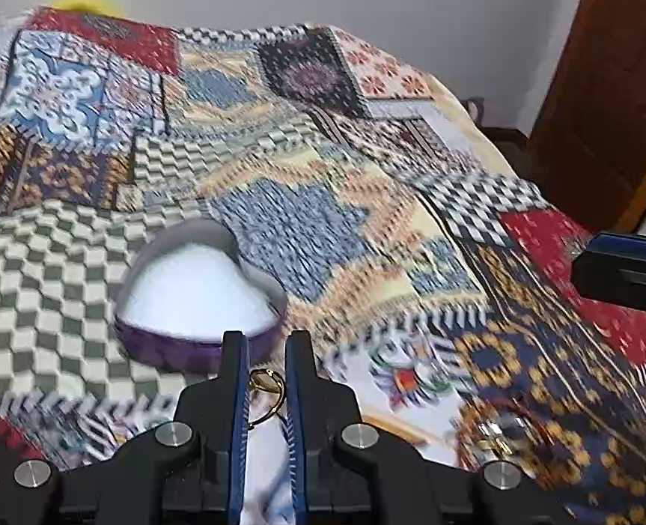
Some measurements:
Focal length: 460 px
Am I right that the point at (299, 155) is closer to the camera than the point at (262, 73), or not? Yes.
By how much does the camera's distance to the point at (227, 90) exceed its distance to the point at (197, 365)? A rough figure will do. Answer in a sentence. The extra depth of the point at (227, 90) over the point at (197, 365) is 40 centimetres.
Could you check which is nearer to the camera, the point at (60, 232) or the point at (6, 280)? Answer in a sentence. Measured from the camera, the closer of the point at (60, 232) and the point at (6, 280) is the point at (6, 280).
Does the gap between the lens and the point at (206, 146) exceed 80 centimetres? No.
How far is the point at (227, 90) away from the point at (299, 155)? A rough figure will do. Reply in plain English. Straight-line distance, the point at (227, 90) to the point at (299, 155): 29 centimetres.
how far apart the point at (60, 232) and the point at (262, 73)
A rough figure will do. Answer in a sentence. The estimated distance from the point at (262, 73) to the point at (60, 232) is 52 centimetres.
